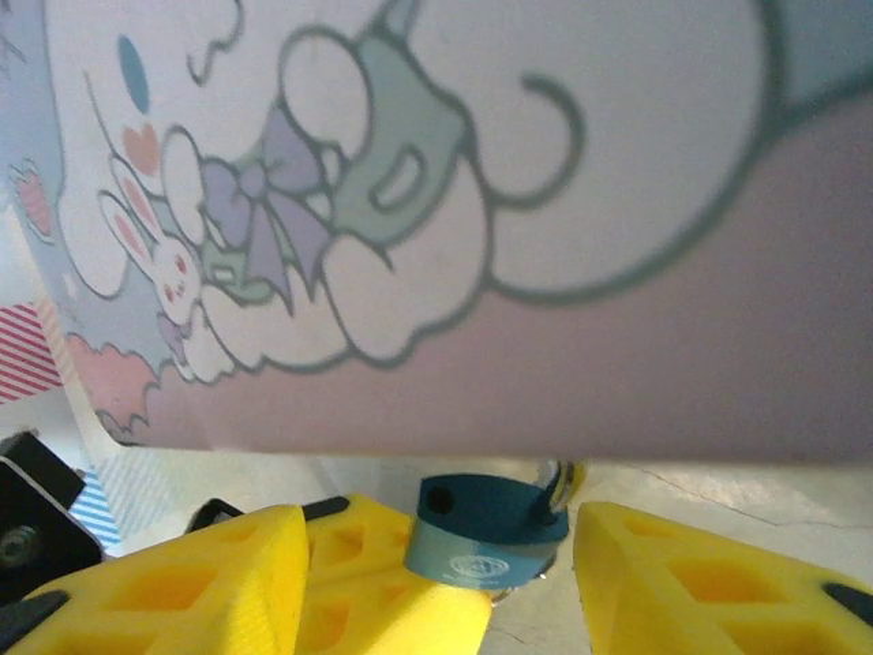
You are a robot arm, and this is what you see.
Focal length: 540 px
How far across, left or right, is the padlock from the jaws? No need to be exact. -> 1 cm to the right
